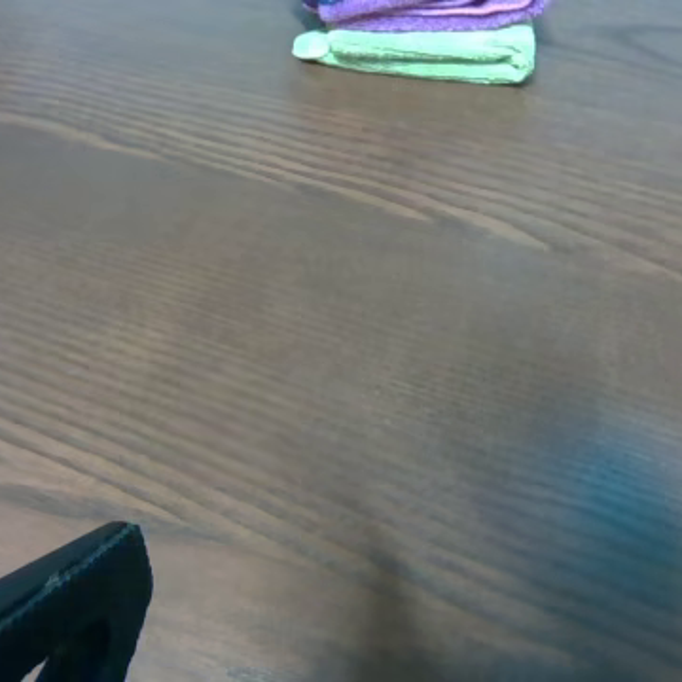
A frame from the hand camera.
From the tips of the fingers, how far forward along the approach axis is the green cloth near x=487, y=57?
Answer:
36.1 cm
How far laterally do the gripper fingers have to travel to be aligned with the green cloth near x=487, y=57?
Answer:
3.8 cm right
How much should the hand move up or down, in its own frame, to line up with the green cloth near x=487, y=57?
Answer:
6.3 cm up
